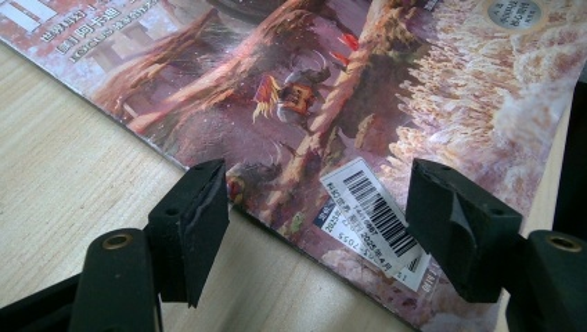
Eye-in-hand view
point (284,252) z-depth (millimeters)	105
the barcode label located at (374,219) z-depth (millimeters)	114
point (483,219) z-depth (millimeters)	65
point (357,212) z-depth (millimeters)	114
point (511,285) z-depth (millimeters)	65
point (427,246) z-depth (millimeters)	86
